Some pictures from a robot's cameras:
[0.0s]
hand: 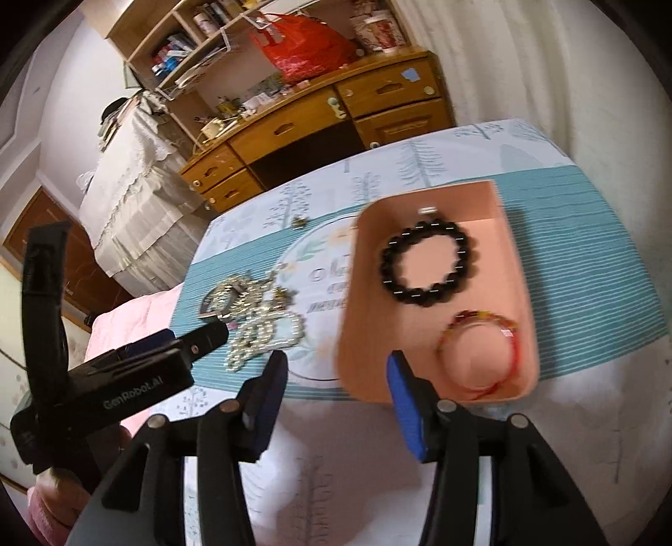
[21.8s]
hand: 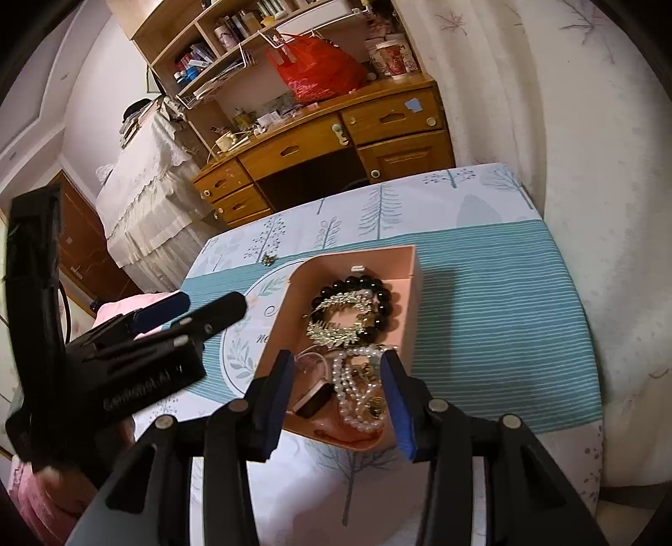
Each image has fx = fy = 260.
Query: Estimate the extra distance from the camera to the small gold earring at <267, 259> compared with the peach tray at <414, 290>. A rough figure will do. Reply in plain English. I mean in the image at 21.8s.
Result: Depth difference is 0.18 m.
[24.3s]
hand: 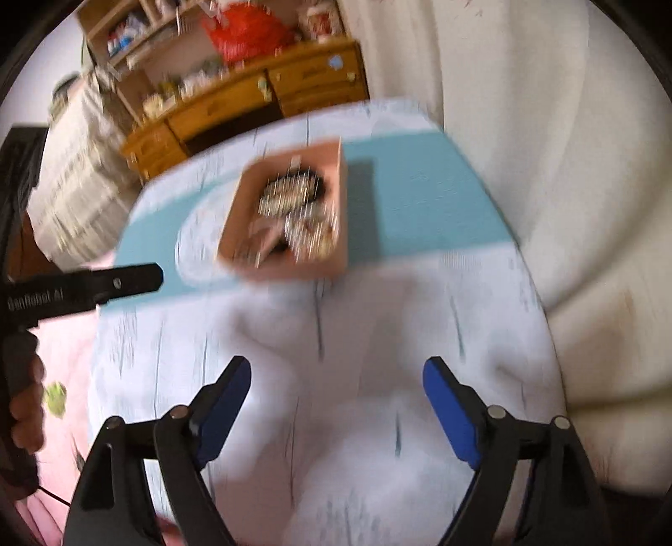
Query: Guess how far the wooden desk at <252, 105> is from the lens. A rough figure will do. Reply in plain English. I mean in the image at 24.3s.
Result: 0.78 m.
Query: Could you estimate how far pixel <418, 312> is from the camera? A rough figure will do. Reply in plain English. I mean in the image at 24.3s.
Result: 0.22 m from the camera.
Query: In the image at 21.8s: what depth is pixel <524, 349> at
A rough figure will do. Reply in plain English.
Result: It's roughly 0.17 m from the lens.
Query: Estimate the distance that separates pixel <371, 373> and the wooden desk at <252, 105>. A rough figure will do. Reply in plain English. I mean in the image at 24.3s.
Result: That's roughly 1.05 m.
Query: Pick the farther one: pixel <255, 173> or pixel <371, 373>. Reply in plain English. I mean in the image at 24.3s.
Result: It's pixel <255, 173>.
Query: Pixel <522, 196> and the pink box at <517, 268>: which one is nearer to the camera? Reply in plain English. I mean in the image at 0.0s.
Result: That would be the pink box at <517, 268>.
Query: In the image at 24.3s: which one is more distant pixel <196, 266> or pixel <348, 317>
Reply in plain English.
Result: My answer is pixel <196, 266>.
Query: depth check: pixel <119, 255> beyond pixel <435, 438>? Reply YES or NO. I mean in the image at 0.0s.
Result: YES
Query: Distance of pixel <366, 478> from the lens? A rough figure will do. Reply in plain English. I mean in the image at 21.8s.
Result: It's roughly 0.16 m from the lens.
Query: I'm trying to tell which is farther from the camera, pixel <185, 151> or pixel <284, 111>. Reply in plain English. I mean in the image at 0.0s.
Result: That would be pixel <185, 151>.
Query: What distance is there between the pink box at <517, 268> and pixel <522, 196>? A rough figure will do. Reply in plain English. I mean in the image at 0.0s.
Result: Roughly 0.14 m.
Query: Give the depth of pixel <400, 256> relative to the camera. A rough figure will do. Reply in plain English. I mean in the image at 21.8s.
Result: Somewhere near 0.24 m.
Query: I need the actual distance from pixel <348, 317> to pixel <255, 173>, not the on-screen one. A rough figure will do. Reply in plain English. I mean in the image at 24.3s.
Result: About 0.23 m apart.
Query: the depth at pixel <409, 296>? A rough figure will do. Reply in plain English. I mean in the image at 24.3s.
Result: Estimated at 0.23 m.
